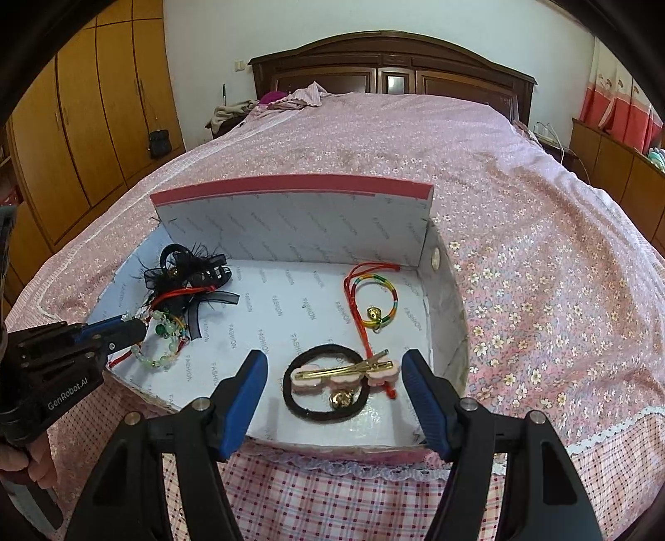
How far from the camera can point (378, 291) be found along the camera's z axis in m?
0.203

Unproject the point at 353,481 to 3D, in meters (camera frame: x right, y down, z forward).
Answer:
(0.011, 0.105, 0.110)

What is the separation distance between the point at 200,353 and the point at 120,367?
91mm

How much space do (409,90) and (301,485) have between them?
184.3 cm

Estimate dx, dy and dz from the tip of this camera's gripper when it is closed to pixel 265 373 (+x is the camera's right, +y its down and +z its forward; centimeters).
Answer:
(-3.2, 0.3, -1.8)

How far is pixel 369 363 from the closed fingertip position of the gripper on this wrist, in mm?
27

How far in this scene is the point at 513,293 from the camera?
186 mm

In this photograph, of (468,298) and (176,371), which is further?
(468,298)

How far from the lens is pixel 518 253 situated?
8.61 inches

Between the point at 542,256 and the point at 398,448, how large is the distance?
0.263 meters

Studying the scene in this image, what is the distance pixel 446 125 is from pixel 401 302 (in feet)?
2.978

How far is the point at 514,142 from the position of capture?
68.9cm

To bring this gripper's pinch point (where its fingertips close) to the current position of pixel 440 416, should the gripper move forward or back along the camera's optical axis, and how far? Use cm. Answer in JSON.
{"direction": "back", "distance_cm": 6.0}

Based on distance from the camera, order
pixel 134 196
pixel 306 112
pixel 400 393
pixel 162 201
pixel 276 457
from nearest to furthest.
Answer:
pixel 276 457 < pixel 400 393 < pixel 162 201 < pixel 134 196 < pixel 306 112

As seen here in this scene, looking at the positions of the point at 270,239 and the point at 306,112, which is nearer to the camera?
the point at 270,239

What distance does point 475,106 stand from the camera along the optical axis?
3.379 feet

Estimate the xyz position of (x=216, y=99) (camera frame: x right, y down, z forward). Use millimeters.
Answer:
(-983, -1589, 1534)

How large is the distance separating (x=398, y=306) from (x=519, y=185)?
15.53 inches

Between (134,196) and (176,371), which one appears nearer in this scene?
(176,371)

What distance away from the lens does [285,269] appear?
0.765 ft

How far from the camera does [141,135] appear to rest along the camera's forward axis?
1.335 m

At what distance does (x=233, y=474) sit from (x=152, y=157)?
7.768 feet

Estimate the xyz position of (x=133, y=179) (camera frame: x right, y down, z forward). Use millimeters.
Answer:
(-1582, -867, 1417)

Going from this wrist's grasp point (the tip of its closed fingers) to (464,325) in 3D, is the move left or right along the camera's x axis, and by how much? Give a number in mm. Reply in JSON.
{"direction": "right", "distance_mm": 67}

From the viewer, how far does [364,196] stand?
177 mm

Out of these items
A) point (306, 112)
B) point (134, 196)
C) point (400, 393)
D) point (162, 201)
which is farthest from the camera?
point (306, 112)

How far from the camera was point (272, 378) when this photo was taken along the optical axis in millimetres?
156
